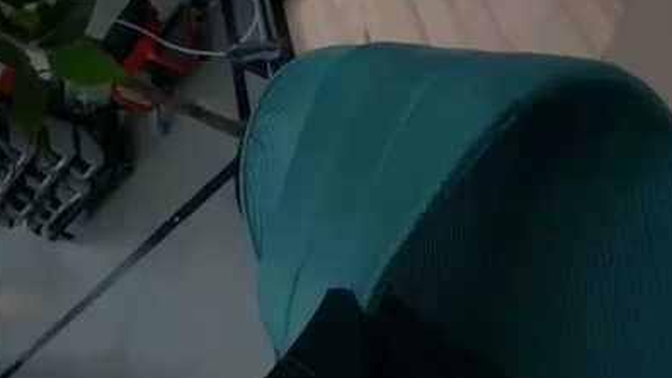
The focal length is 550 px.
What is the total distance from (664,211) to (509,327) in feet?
0.13

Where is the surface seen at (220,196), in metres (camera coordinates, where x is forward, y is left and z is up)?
(2.270, 0.480, -0.034)

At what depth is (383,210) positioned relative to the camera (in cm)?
10.4

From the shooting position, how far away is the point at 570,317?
12.4cm

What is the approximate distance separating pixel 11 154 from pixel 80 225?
33.42 inches

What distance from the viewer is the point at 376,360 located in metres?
0.09

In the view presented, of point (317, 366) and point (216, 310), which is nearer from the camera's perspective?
point (317, 366)

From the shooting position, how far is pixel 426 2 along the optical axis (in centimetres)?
43.5

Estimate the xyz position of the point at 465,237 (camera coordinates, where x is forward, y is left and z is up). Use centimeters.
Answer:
(12.9, -3.0, -1.1)

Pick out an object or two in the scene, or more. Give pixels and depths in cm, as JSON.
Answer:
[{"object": "teal strap", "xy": [536, 237], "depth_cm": 12.8}]

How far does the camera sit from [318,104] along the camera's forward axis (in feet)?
0.46

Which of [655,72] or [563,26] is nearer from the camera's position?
[655,72]

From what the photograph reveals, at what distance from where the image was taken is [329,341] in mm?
80

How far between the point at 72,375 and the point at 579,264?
342.0cm

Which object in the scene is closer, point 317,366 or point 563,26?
point 317,366

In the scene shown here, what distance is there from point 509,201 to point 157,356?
2.51m

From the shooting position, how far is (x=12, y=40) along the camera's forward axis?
0.717ft

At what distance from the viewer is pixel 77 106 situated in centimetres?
288.0
